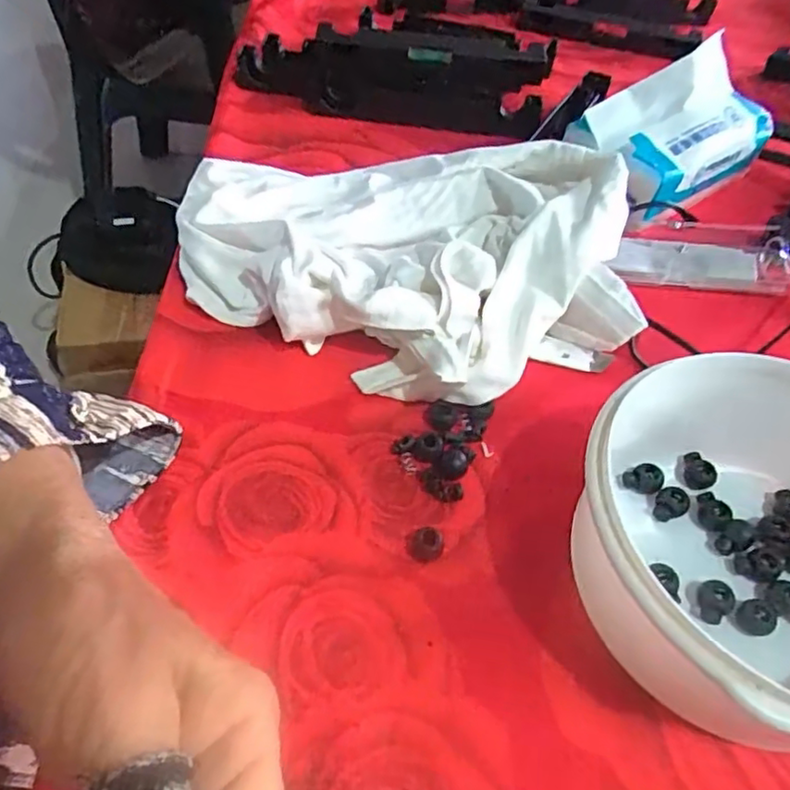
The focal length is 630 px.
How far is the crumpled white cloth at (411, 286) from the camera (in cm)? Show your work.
Opposite edges: (179, 272), (617, 252)
True size ~ 27.7 cm
Size in pixels = sqrt((617 - 179)**2 + (272 - 252)**2) = 438 px
Depth = focal length * true size / size in pixels = 630 * 27.7 / 438 = 39.8 cm
